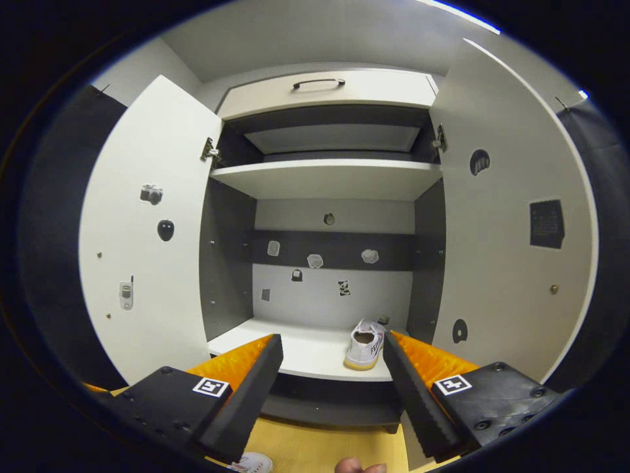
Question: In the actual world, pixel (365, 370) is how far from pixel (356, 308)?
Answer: about 10.7 inches

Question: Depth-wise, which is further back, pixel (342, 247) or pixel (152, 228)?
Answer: pixel (342, 247)

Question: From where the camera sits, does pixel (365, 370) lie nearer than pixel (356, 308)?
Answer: yes

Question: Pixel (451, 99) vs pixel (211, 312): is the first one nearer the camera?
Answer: yes

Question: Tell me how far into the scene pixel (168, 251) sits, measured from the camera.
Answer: about 11.9 inches

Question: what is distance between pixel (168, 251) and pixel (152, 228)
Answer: about 2.3 inches

